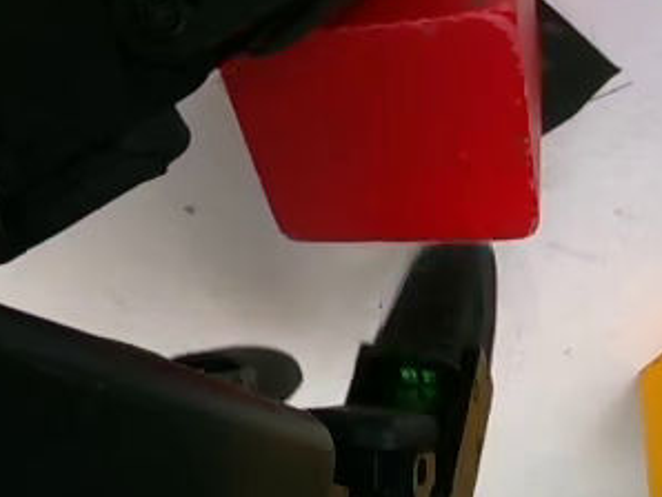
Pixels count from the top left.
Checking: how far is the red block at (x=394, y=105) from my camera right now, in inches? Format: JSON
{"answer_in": 5.0}
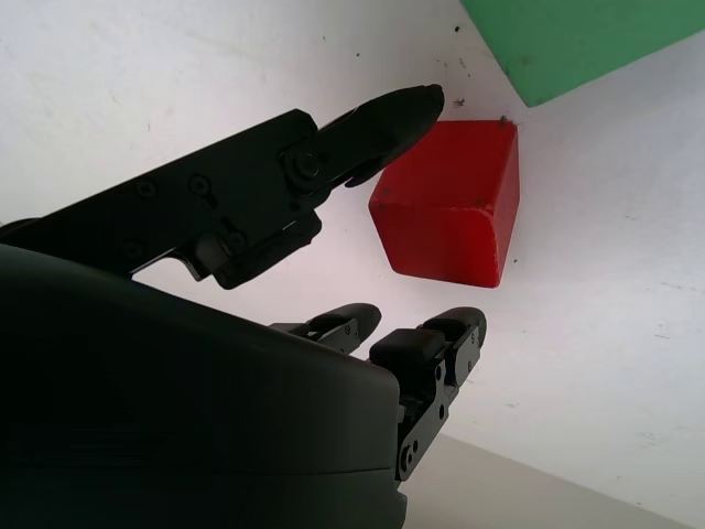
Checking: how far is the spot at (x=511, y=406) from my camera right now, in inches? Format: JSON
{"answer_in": 15.5}
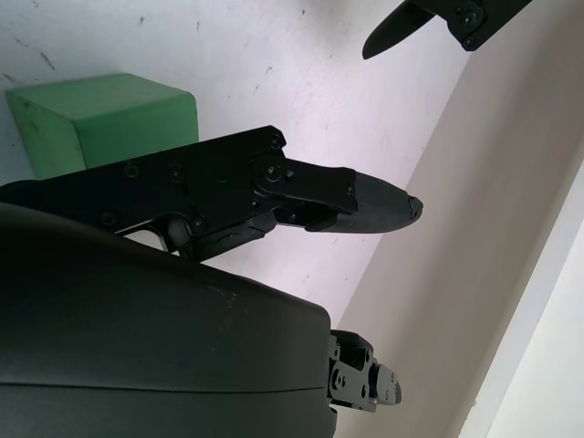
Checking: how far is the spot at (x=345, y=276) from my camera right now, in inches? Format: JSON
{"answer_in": 22.1}
